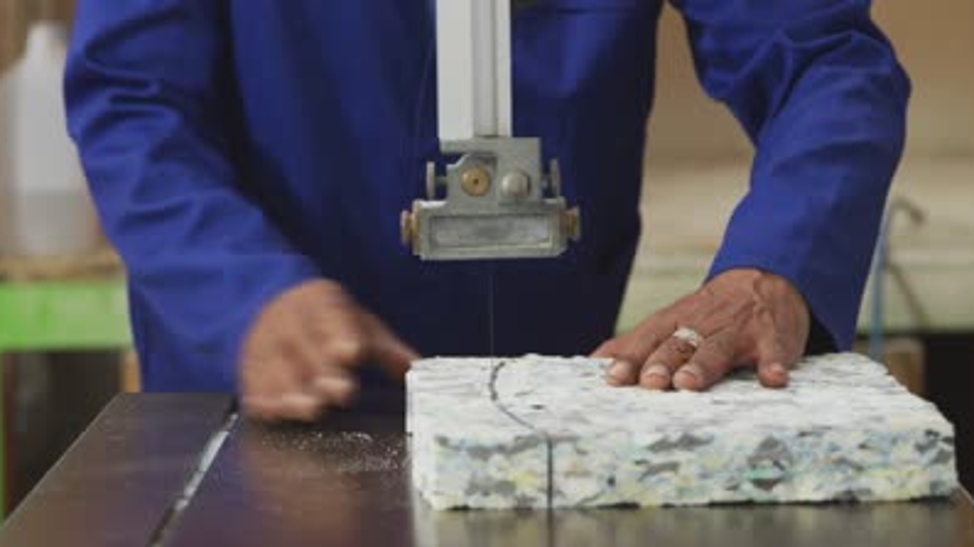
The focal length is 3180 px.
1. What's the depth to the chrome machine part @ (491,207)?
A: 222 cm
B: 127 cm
A
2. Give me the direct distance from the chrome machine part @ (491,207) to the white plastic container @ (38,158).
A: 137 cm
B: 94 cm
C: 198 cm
C
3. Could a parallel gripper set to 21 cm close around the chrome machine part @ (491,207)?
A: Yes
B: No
A
